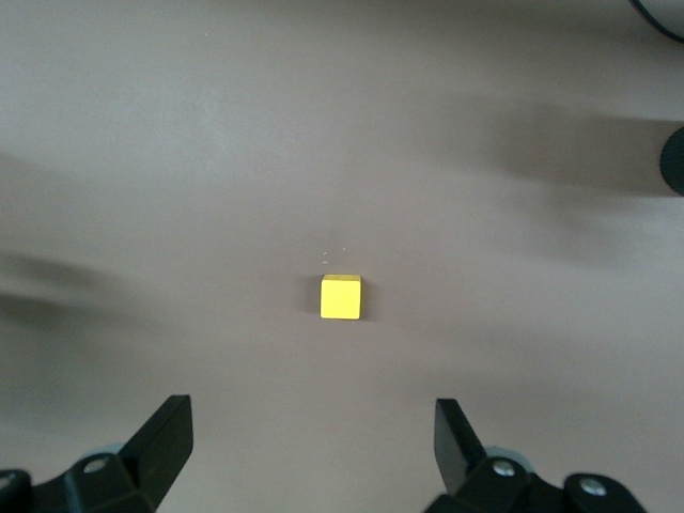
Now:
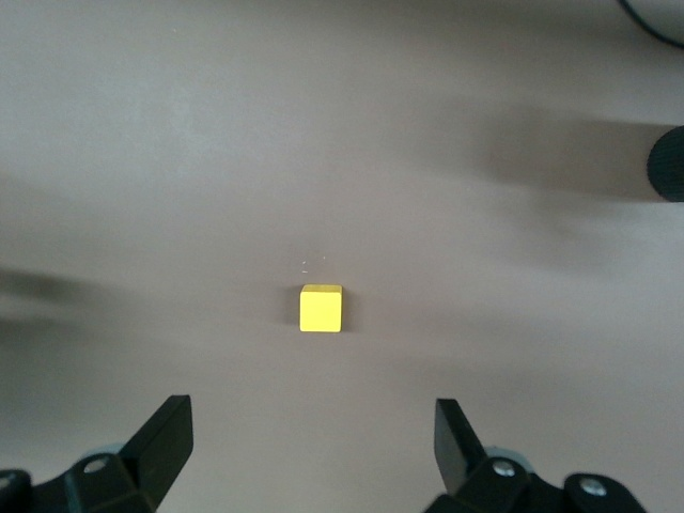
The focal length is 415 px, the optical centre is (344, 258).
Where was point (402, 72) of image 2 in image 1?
[420, 71]
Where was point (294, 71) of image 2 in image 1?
[317, 71]
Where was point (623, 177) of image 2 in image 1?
[635, 173]
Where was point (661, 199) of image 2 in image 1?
[673, 193]
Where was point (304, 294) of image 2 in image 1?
[325, 282]
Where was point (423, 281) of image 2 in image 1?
[439, 272]
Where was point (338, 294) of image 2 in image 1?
[357, 283]
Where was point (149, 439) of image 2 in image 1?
on the gripper
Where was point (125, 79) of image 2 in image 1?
[159, 79]
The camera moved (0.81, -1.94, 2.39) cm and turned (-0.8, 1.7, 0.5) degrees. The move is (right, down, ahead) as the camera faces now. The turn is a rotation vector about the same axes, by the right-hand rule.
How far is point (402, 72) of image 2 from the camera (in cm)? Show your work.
In image 1: (420, 71)
Lens distortion: small
With the camera's turn undone = (420, 71) rotated by (0.8, -1.7, -0.5) degrees = (406, 64)
Disparity in y = 64 - 72 = -8 px, too small to triangulate
Estimated depth ≈ 50.7 cm
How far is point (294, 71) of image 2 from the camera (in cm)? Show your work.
In image 1: (317, 71)
Lens distortion: small
With the camera's turn undone = (317, 71) rotated by (0.8, -1.7, -0.5) degrees = (303, 64)
Disparity in x = 303 - 294 = 9 px, too small to triangulate
Estimated depth ≈ 50.8 cm
